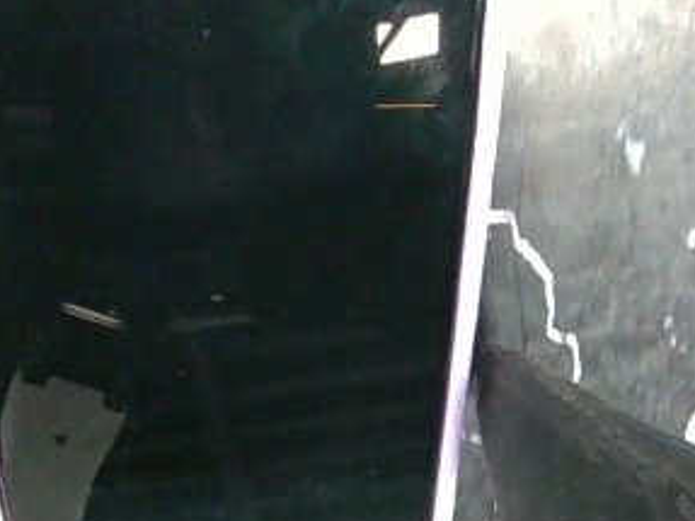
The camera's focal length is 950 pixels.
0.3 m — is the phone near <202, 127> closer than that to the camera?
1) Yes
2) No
1
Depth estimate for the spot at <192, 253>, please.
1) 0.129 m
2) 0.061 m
1
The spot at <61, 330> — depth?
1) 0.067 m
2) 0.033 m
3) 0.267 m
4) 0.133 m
4
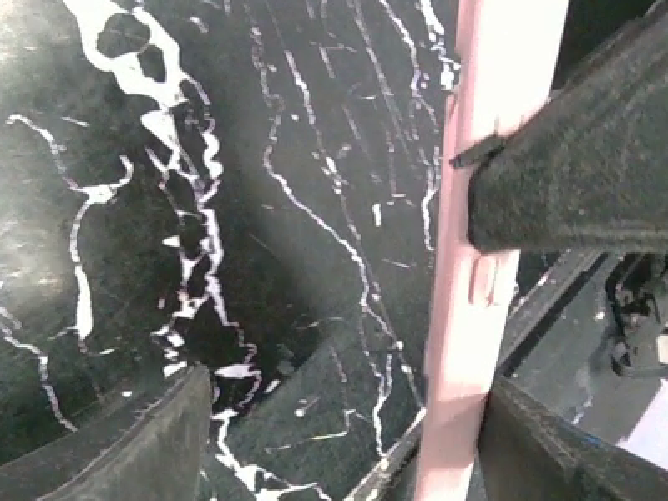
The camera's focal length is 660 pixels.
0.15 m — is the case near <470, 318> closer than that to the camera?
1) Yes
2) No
1
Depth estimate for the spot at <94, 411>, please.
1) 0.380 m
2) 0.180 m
2
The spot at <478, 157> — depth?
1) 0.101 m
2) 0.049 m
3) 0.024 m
1
